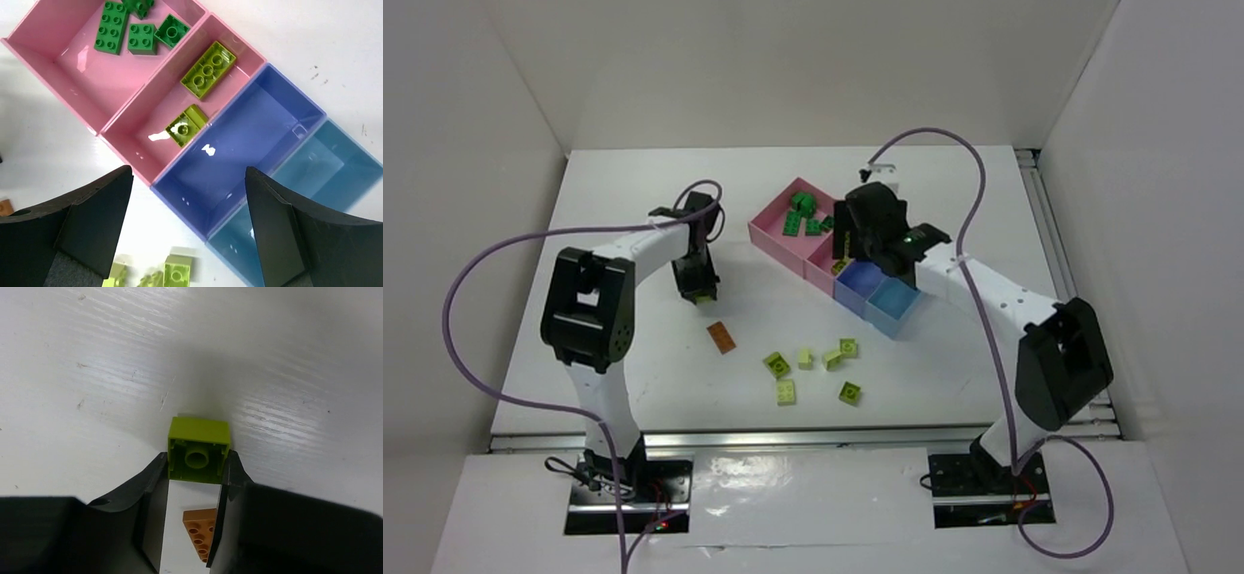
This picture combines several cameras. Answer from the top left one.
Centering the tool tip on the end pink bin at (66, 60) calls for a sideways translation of 171 millimetres to the left.
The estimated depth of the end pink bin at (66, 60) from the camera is 313 millimetres.
